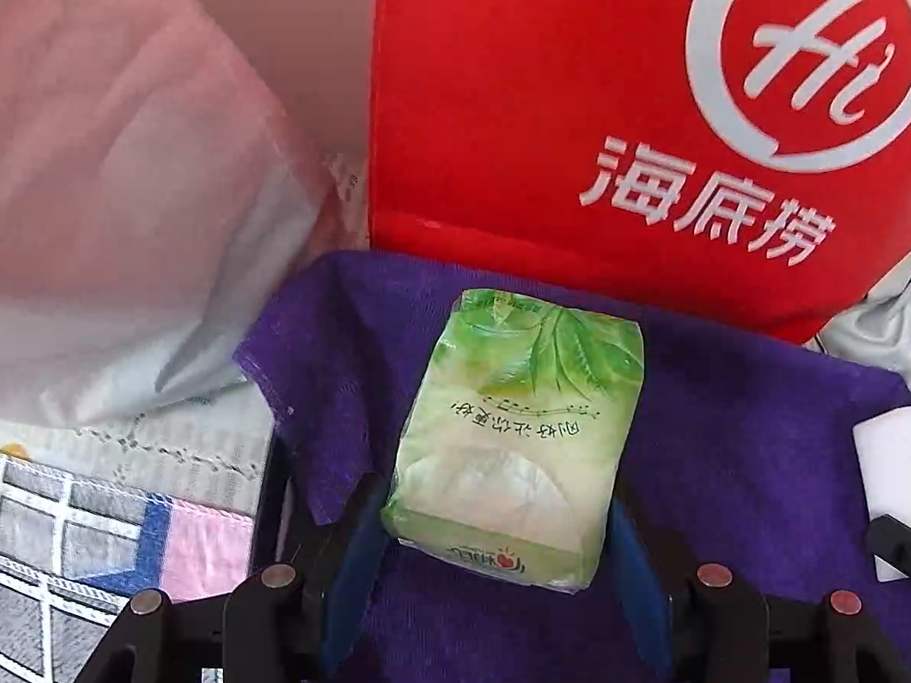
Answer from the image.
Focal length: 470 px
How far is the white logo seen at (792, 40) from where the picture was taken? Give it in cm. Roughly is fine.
approx. 8 cm
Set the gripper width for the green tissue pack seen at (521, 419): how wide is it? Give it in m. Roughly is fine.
approx. 0.05 m
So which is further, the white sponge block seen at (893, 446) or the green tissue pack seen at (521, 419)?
the white sponge block
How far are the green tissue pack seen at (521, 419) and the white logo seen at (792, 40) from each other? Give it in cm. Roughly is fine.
approx. 12 cm
